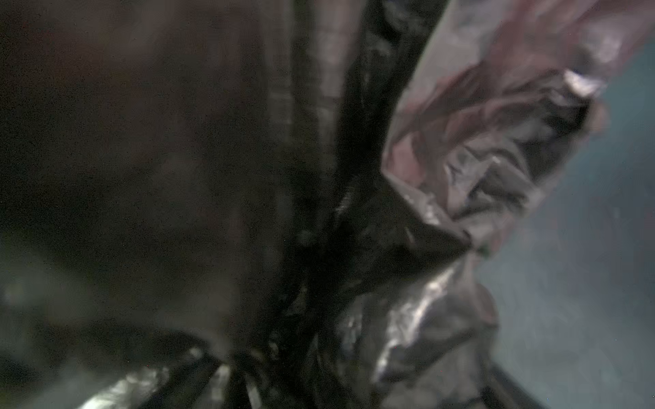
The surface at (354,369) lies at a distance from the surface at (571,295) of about 14.4 centimeters.
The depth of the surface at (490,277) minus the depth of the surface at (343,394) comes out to 7.2 centimeters.
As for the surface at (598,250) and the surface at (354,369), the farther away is the surface at (598,250).
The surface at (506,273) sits 13.4 centimeters from the camera.
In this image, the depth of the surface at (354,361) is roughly 8.2 centimeters.
